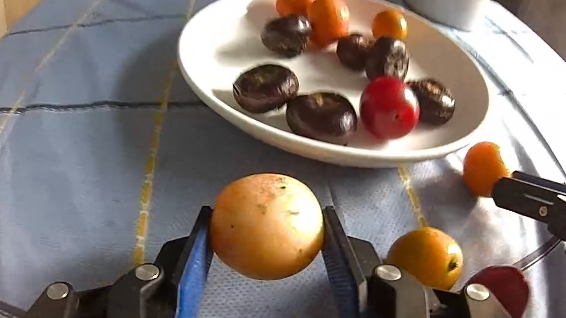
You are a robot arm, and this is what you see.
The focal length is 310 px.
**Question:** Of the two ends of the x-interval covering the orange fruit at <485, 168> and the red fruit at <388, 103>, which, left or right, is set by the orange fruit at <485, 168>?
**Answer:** right

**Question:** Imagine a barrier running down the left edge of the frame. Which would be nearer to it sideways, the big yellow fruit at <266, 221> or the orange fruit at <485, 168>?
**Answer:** the big yellow fruit

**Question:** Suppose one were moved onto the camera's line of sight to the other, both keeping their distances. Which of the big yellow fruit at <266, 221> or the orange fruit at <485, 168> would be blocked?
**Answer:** the orange fruit

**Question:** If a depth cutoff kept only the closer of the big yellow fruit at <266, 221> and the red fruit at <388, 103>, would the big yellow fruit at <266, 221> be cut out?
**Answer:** no

